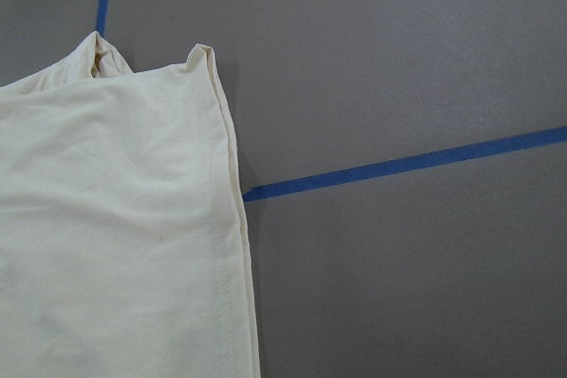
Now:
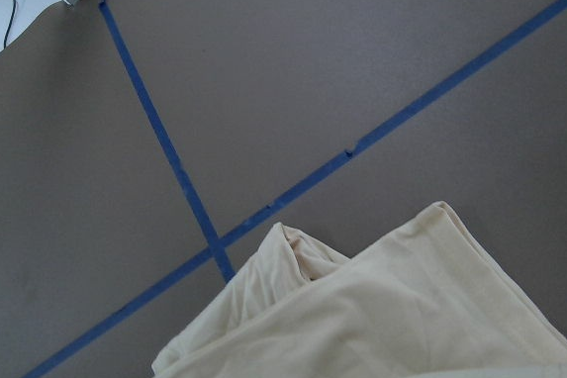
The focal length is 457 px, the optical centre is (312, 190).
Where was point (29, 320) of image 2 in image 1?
out of view
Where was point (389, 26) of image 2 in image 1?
[343, 70]
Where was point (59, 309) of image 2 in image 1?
out of view
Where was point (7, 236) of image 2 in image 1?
out of view
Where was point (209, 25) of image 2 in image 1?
out of view
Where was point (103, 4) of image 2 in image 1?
out of view
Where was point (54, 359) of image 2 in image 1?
out of view
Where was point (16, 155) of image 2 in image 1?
out of view
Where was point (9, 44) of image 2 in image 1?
out of view
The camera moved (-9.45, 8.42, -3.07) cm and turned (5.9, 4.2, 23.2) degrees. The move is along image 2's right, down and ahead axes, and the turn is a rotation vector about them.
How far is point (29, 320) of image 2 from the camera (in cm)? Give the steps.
Match in image 1: out of view, so can't triangulate
Depth by eye ≈ 38.8 cm
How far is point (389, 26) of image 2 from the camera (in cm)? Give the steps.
Match in image 1: (343, 70)
Lens distortion: small
With the camera's turn undone = (343, 70) rotated by (-5.9, -4.2, -23.2) degrees = (271, 122)
Parallax in x = 271 - 389 = -118 px
Pixels from centre = 271 - 312 = -41 px
Depth = (focal length * move right - pixels from centre * move ahead) / parallax = (457 * (-9.45) - (-41) * (-3.07)) / (-118) = (-4318.65 - 125.87) / (-118) = -4444.52 / (-118) = 37.7 cm
